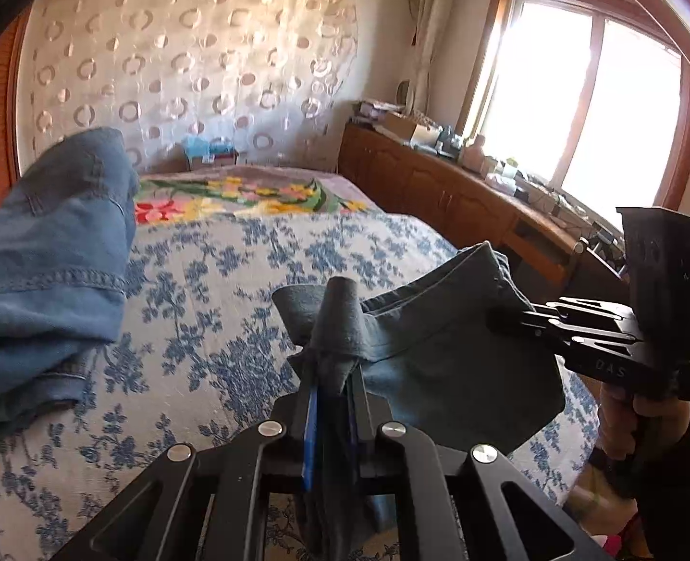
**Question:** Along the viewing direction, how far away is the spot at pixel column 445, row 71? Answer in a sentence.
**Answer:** Along the camera's viewing axis, the spot at pixel column 445, row 71 is 172.3 cm out.

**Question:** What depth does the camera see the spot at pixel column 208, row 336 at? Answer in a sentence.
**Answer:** The z-distance from the camera to the spot at pixel column 208, row 336 is 22.0 cm.

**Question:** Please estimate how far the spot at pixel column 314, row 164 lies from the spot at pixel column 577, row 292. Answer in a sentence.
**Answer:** The 3D distance between the spot at pixel column 314, row 164 and the spot at pixel column 577, row 292 comes to 200.8 cm.

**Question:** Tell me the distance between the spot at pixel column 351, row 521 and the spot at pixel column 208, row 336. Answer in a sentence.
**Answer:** The spot at pixel column 208, row 336 lies at a distance from the spot at pixel column 351, row 521 of about 17.9 cm.

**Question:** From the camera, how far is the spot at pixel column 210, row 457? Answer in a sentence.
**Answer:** The camera sees the spot at pixel column 210, row 457 at a depth of 6.6 cm.

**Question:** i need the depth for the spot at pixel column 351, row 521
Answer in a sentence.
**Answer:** From the look of it, the spot at pixel column 351, row 521 is 9.1 cm from the camera.

